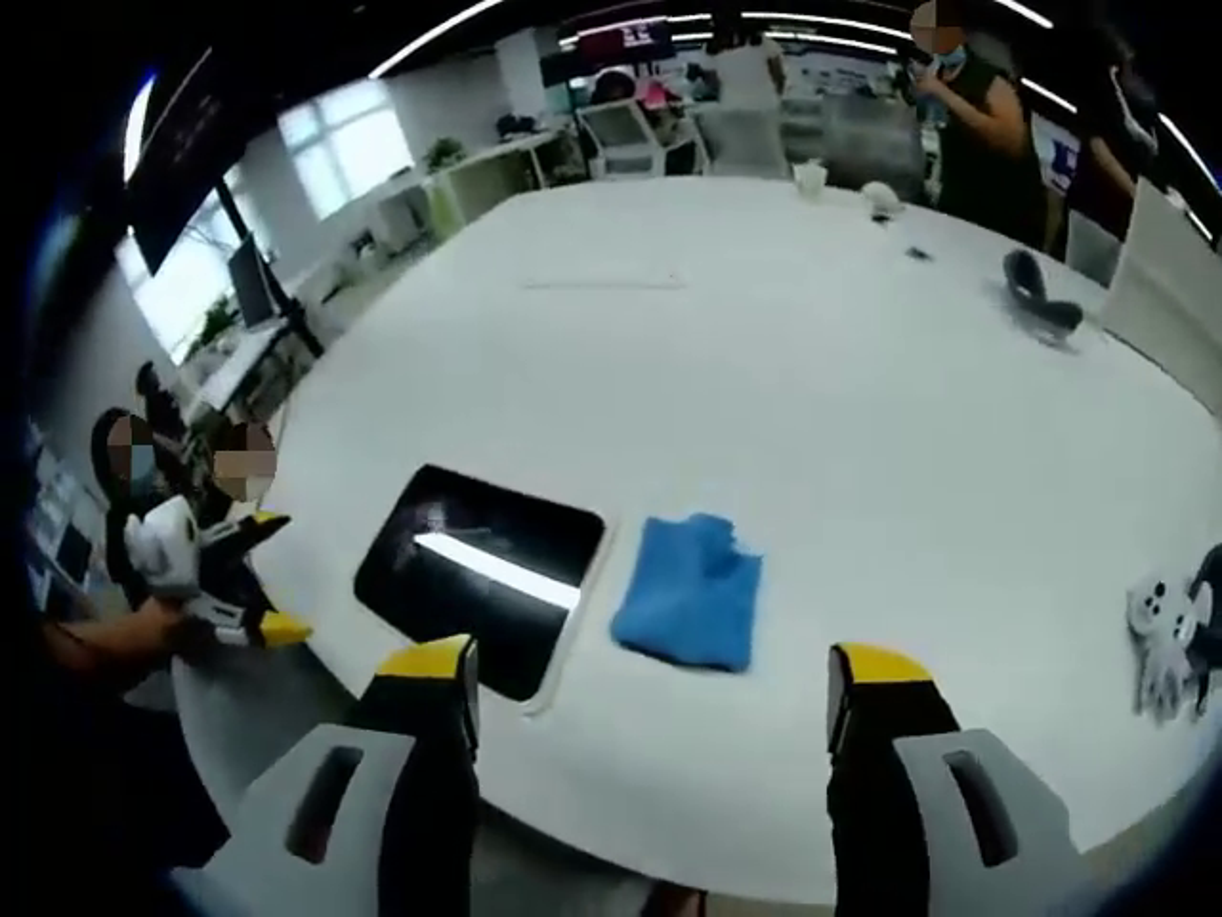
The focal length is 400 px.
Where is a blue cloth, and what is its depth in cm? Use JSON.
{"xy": [692, 595], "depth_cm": 24.8}
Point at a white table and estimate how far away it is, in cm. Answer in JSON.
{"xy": [802, 365], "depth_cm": 37.9}
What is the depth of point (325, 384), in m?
0.570
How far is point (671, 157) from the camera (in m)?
1.608
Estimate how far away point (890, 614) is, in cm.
22.9
